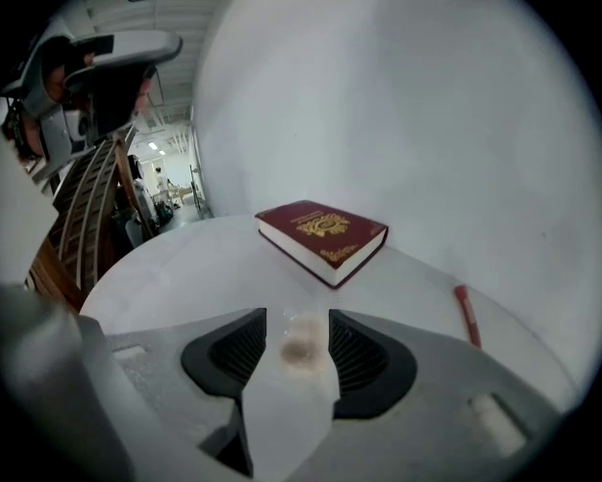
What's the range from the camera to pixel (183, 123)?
223.7 centimeters
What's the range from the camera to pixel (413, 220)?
20.2 centimeters
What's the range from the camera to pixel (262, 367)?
10.9 centimeters
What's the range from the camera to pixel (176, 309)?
15.7 centimeters
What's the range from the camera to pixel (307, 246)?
19.9 centimeters
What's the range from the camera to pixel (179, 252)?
27.8 centimeters
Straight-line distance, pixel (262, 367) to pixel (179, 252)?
31.3 centimeters
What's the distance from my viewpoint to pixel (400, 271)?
20.3 centimeters
